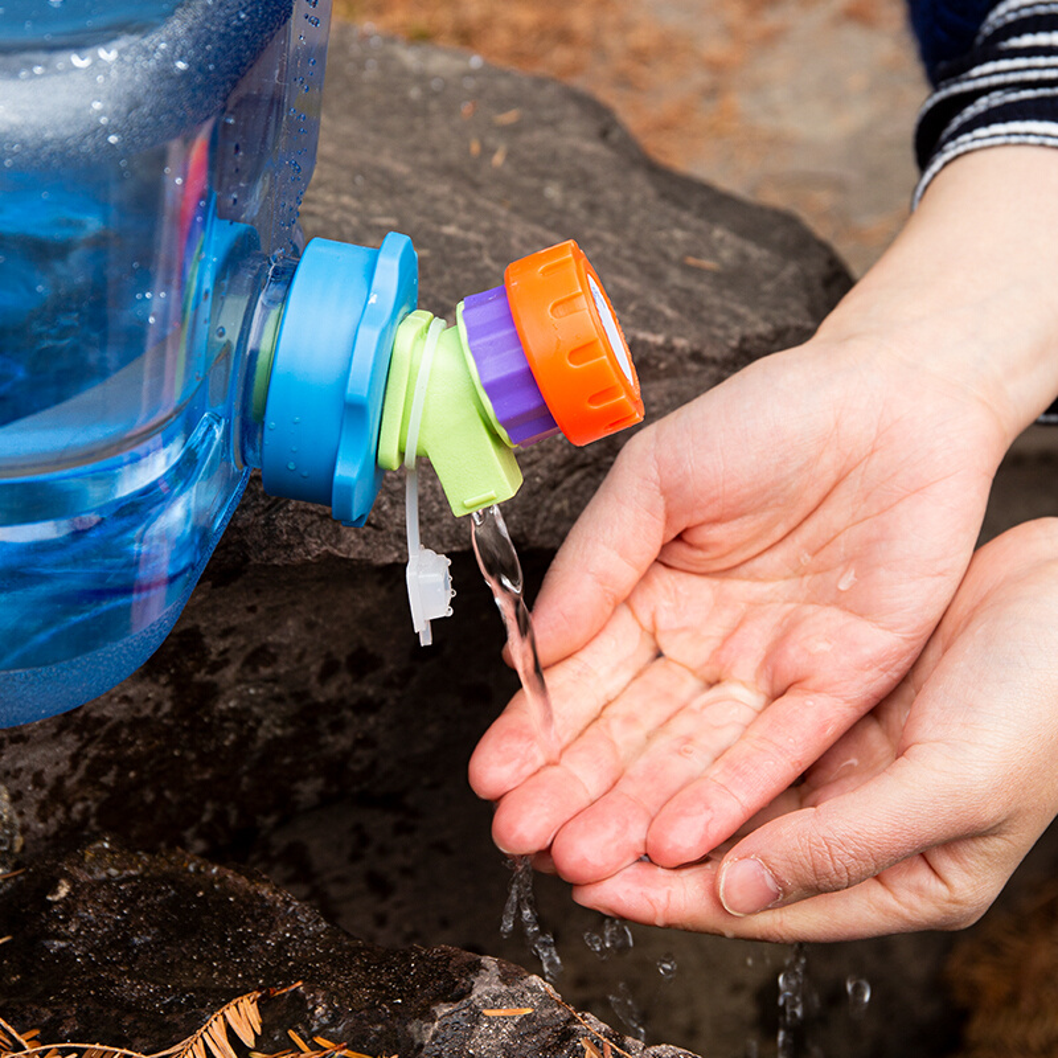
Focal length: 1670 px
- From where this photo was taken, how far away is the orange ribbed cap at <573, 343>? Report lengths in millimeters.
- Roughly 455mm.
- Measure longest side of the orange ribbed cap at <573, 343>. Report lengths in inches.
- around 2.1in
